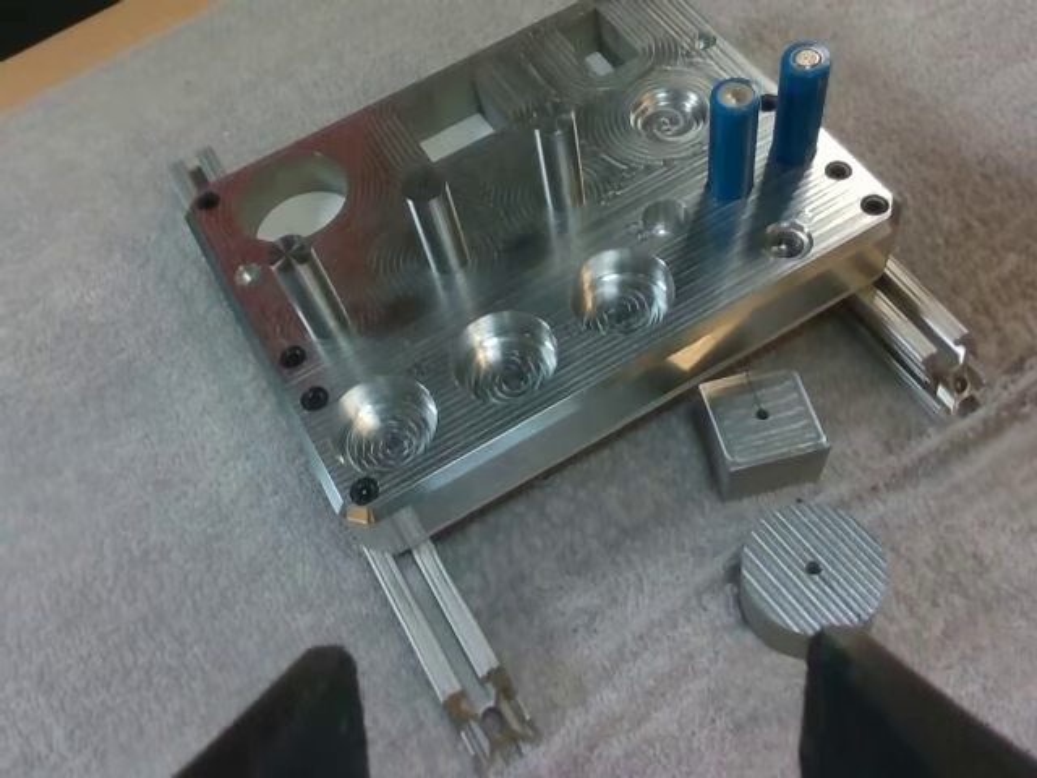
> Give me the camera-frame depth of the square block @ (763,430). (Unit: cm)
37.4
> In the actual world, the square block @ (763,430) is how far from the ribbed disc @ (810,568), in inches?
2.2
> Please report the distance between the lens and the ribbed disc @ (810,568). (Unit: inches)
13.7
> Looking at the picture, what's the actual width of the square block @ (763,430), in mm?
43
